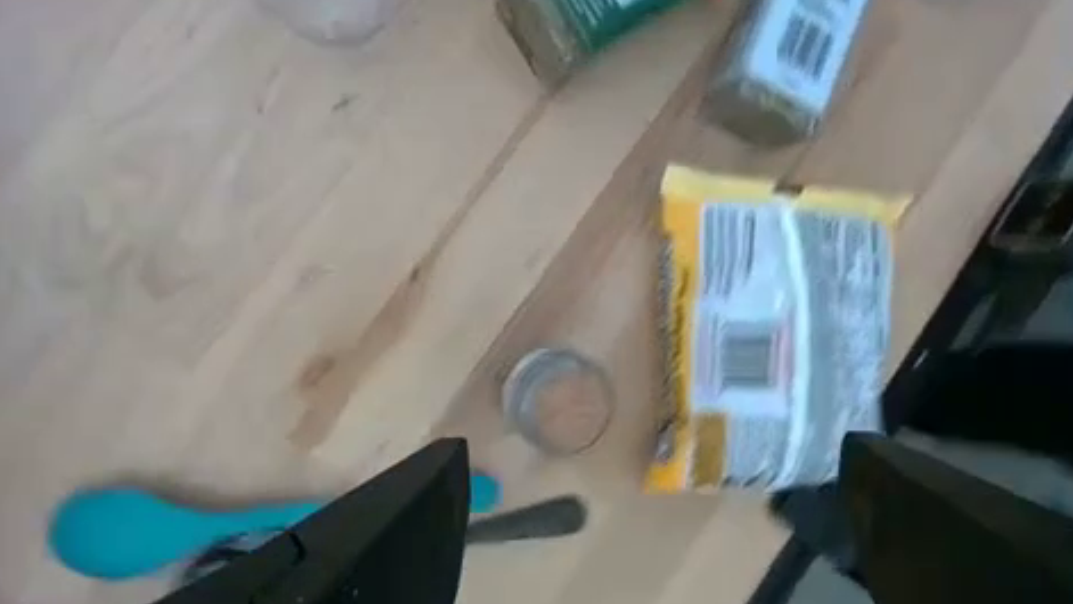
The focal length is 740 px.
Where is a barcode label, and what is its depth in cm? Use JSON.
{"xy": [725, 242], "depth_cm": 32.6}
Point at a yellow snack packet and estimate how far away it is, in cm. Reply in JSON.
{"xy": [775, 254], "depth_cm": 32.7}
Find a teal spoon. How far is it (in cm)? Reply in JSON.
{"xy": [124, 534], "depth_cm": 28.3}
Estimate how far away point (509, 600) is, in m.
0.338
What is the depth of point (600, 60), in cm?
33.2
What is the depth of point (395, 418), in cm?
31.9
